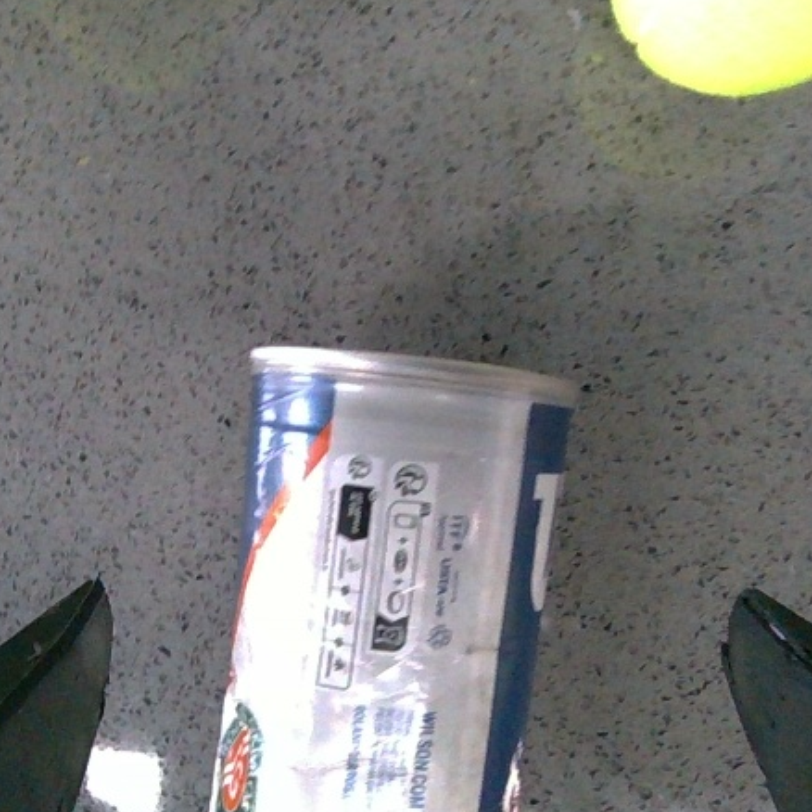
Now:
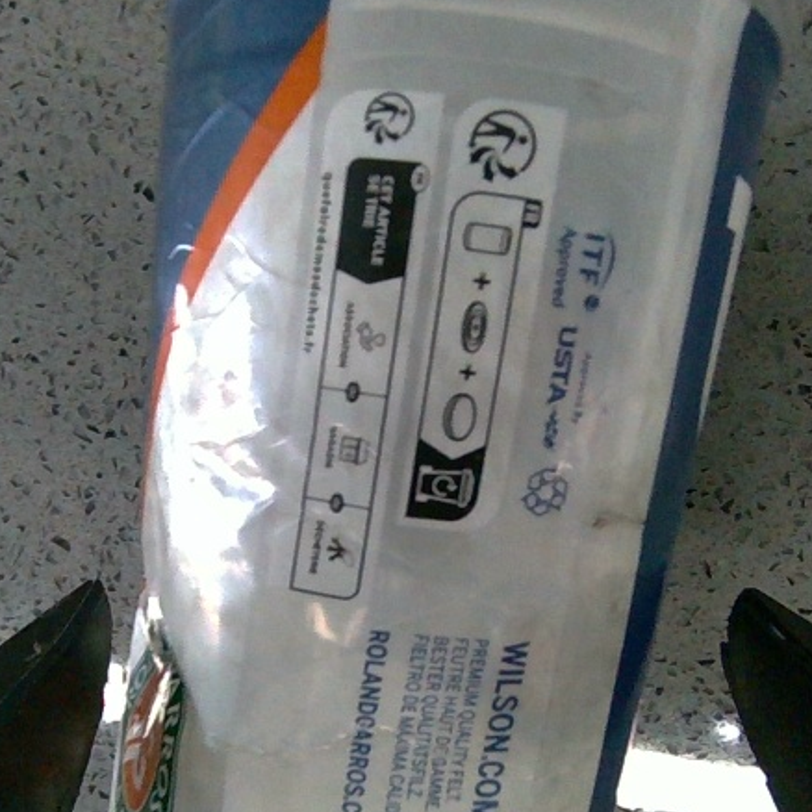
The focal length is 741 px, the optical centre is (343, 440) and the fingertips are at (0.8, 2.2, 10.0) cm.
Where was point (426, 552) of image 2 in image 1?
[382, 666]
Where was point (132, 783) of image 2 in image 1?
[229, 796]
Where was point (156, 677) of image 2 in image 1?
[242, 734]
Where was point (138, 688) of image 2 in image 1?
[229, 743]
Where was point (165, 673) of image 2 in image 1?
[249, 731]
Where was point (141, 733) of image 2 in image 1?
[234, 767]
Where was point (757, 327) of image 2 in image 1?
[618, 510]
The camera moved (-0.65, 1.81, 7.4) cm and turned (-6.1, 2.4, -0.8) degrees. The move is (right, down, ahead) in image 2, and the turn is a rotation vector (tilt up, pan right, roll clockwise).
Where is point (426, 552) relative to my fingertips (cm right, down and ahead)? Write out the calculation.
Same point in image 1: (382, 666)
Lens distortion: small
Without the rotation = (382, 666) rotated by (6.1, -2.4, 0.8) degrees = (348, 582)
Shift in x = 348 - 426 = -78 px
Pixels from centre = 348 - 343 = 5 px
Depth = (focal length * move right - pixels from centre * move ahead) / shift = (741 * (-0.65) - 5 * 7.4) / (-78) = (-481.65 - 37) / (-78) = -518.65 / (-78) = 6.6 cm
Right of the camera = (x - centre x) * depth / focal length = (426 - 343) * 6.6 / 741 = 0.7 cm
Down from the camera = (y - centre y) * depth / focal length = (552 - 440) * 6.6 / 741 = 1.0 cm
Offset = (right, down, depth) - fingertips = (0.7, 1.0, 6.6) - (0.8, 2.2, 10.0) = (-0.1, -1.2, -3.4) cm
Between the fingers? no
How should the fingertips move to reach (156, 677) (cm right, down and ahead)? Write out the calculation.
Same point in image 1: (242, 734)
Lens distortion: small
Without the rotation = (242, 734) rotated by (6.1, -2.4, 0.8) degrees = (211, 646)
Shift in x = 211 - 156 = 55 px
Pixels from centre = 211 - 343 = -132 px
Depth = (focal length * move right - pixels from centre * move ahead) / shift = (741 * (-0.65) - (-132) * 7.4) / 55 = (-481.65 - (-976.8)) / 55 = 495.15 / 55 = 9.0 cm
Right of the camera = (x - centre x) * depth / focal length = (156 - 343) * 9.0 / 741 = -2.3 cm
Down from the camera = (y - centre y) * depth / focal length = (677 - 440) * 9.0 / 741 = 2.9 cm
Offset = (right, down, depth) - fingertips = (-2.3, 2.9, 9.0) - (0.8, 2.2, 10.0) = (-3.1, 0.7, -1.0) cm
Between the fingers? maybe
